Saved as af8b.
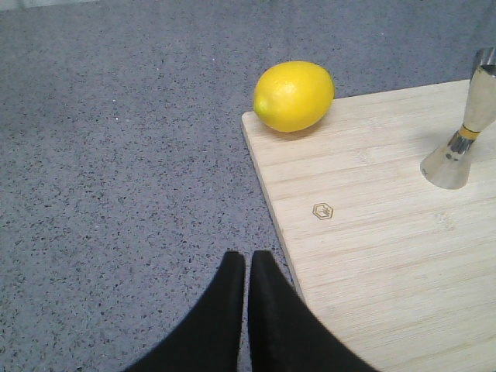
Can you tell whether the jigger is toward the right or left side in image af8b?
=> right
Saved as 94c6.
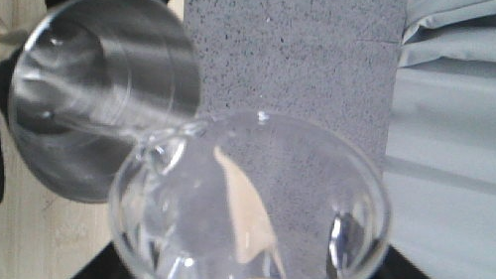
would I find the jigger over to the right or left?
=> left
